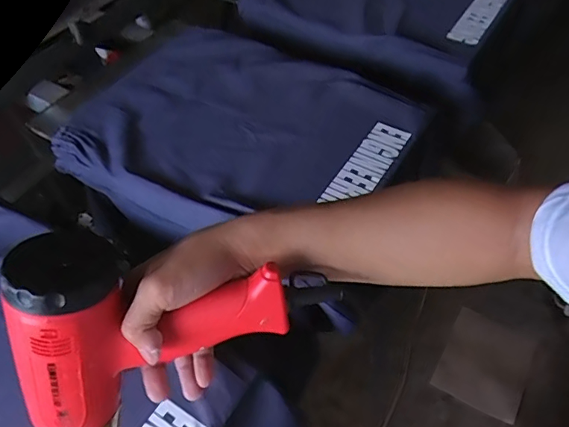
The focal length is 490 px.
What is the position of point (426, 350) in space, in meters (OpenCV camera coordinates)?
(0.436, 0.421, 1.503)

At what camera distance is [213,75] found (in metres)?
0.93

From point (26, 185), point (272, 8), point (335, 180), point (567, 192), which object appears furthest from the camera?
point (26, 185)

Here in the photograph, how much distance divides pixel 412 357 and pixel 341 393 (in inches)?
10.16

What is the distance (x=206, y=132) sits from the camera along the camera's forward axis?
2.717ft

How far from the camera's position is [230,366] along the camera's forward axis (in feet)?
1.88

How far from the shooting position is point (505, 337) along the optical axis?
1456 millimetres

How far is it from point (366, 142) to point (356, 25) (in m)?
0.40

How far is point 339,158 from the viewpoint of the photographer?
77.7 centimetres

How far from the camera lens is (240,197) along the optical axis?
0.73 m

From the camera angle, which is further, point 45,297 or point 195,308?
point 195,308

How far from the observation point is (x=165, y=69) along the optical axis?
0.95 meters

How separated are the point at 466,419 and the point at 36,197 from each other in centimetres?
138.9

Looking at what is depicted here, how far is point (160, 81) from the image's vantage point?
36.37 inches

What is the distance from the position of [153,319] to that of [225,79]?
2.196 feet

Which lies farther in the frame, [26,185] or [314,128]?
[26,185]

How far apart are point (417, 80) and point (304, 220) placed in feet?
2.34

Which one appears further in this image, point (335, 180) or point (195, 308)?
point (335, 180)

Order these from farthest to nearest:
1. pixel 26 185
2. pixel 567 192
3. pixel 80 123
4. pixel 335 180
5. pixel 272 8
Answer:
pixel 26 185
pixel 272 8
pixel 80 123
pixel 335 180
pixel 567 192

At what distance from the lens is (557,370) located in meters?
1.41

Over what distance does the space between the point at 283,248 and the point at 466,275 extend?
15.0cm

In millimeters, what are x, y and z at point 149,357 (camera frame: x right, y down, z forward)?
(-92, 98, 333)

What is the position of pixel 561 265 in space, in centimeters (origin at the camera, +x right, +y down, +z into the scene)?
(18.0, 3.4, 31.8)
